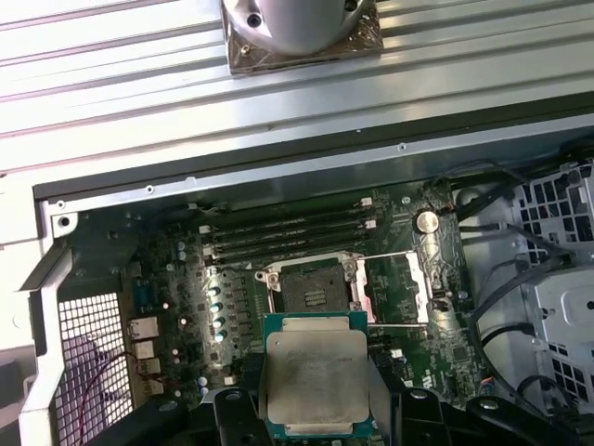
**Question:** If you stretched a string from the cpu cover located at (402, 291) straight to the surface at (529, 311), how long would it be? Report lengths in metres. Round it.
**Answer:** Around 0.13 metres.

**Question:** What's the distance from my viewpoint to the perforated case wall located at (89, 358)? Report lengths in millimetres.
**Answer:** Around 254 millimetres.

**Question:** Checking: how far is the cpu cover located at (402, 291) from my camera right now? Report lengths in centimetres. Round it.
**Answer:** Around 34 centimetres.

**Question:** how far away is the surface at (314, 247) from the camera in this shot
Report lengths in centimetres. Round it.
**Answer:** Around 34 centimetres.

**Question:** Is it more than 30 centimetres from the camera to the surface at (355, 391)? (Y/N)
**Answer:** N.

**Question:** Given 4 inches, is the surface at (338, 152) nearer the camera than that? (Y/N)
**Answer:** N.

